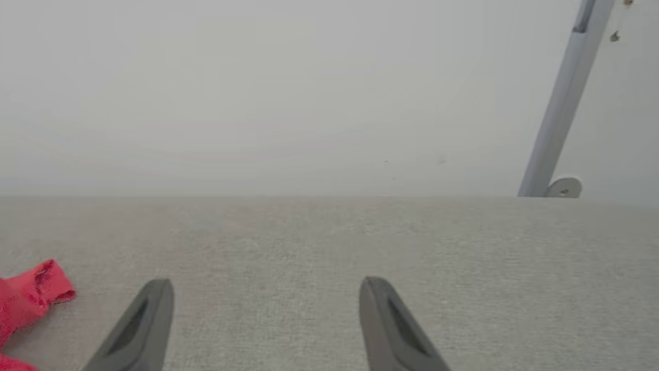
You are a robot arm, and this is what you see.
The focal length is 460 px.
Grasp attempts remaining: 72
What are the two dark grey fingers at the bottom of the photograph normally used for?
They are normally used for grasping and holding objects.

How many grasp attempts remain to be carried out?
72 grasp attempts

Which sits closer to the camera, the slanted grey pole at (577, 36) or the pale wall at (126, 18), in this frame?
pale wall

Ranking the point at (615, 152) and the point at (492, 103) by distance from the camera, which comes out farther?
point at (615, 152)

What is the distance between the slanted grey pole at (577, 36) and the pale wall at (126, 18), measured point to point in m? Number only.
0.50

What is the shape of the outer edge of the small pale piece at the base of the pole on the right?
Its outer edge is rounded.

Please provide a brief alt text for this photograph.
A grey textured surface lies before a pale wall, with red fabric at the left edge.

